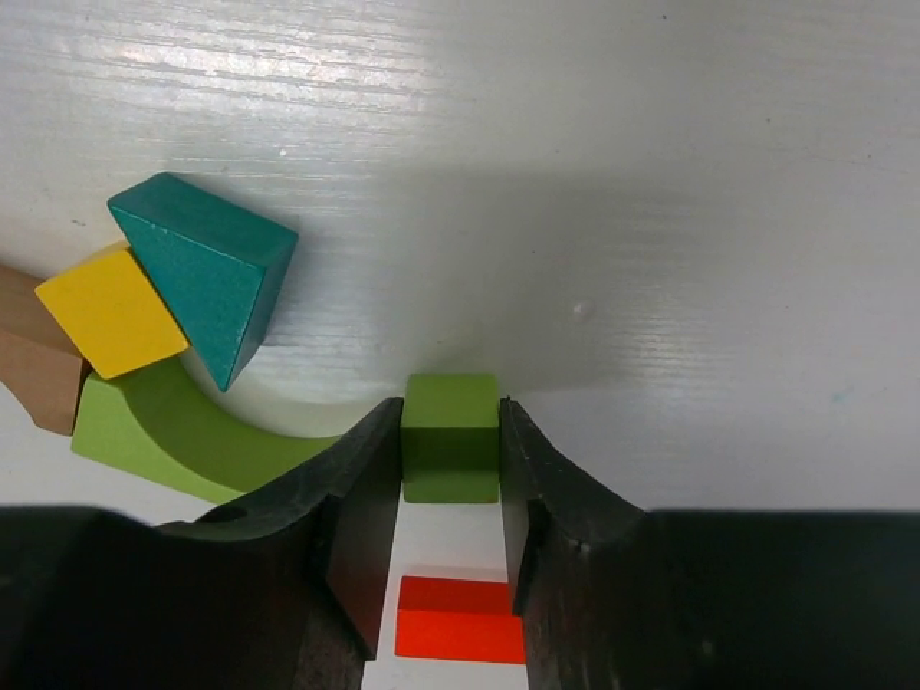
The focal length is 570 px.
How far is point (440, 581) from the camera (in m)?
0.19
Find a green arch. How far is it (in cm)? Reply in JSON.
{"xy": [180, 433], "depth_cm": 14.4}
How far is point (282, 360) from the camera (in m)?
0.15
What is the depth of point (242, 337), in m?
0.12
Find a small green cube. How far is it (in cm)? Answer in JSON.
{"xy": [450, 426], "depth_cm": 13.4}
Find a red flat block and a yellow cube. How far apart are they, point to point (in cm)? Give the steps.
Red flat block: pixel (460, 617), depth ≈ 18.3 cm
Yellow cube: pixel (112, 309), depth ≈ 12.0 cm
Difference in the image plane ≈ 12.1 cm
Depth difference = 18.3 - 12.0 = 6.3 cm
Total distance = √(difference in the image plane² + depth difference²) = √(12.1² + 6.3²) = 13.6 cm
